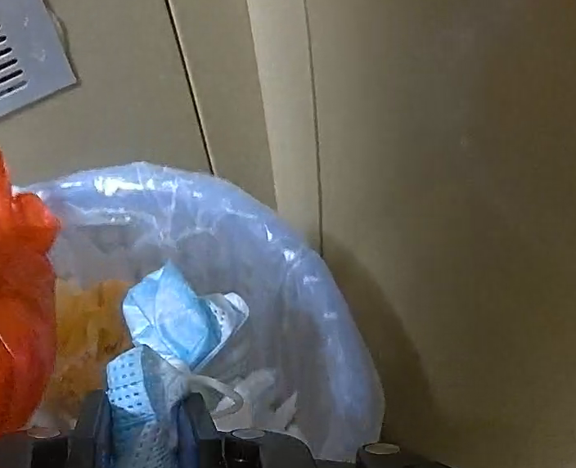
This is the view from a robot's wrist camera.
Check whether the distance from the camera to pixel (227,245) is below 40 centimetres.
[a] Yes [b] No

a

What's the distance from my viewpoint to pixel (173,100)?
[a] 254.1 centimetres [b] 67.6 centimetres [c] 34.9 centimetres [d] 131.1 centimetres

c

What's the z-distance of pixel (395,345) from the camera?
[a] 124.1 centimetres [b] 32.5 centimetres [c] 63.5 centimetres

b

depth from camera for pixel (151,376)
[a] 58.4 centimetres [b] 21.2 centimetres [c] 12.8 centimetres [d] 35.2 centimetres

c

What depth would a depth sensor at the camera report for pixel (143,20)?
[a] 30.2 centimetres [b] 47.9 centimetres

a

